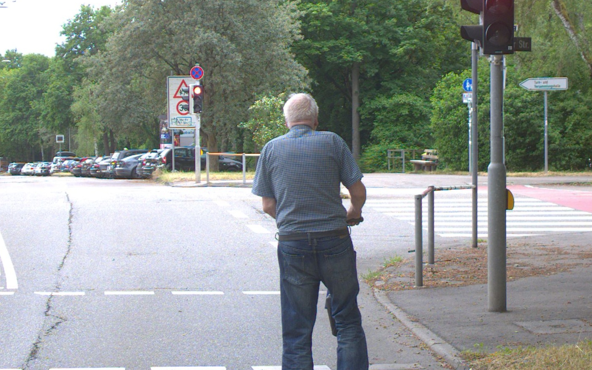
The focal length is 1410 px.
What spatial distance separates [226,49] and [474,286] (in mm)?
37614

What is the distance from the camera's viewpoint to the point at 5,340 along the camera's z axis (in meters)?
11.0

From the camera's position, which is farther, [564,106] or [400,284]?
[564,106]

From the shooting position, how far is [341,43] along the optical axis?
60492mm

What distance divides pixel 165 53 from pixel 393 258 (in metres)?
35.1

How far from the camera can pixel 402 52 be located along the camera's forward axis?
61.4 m

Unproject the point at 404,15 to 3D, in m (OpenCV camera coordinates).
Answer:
(4.78, -7.39, 61.97)

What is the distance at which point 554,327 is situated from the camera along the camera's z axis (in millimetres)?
11415

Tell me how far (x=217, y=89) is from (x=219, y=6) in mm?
3441

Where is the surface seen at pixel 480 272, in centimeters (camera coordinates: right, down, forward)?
(216, 101, 1646)

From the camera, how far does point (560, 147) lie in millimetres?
43566

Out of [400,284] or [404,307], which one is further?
[400,284]

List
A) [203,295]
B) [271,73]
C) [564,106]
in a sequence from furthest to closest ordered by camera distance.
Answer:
[271,73] → [564,106] → [203,295]

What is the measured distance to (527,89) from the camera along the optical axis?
4424 centimetres

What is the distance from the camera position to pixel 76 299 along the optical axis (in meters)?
13.8

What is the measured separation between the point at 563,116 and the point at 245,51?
12778 mm

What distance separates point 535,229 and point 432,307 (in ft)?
35.8

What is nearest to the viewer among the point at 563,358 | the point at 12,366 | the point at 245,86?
the point at 563,358

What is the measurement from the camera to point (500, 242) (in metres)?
21.1

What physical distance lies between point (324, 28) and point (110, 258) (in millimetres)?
43511

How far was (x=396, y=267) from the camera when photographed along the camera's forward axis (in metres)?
17.3

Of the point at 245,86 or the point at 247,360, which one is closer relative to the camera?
the point at 247,360

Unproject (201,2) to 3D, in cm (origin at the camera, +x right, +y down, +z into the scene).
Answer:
(-348, -666, 5155)
